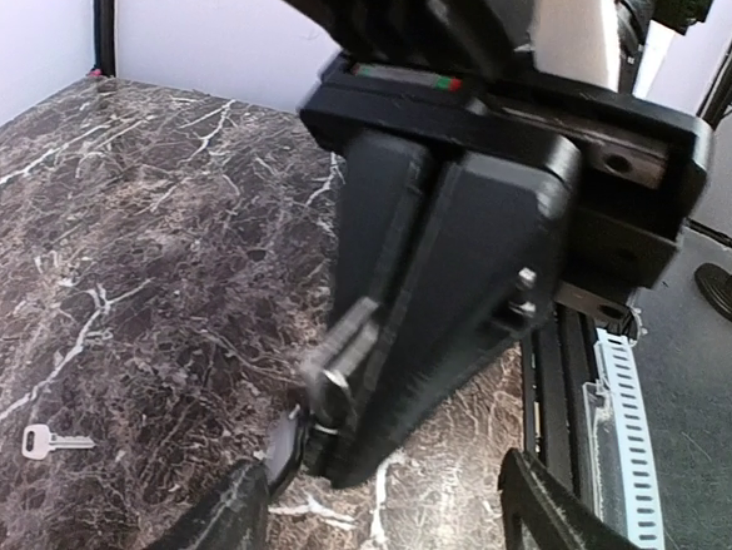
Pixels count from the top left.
The silver key is positioned to the gripper's left.
Looking down the gripper's axis, the fingertips are behind the silver key by 64 millimetres.
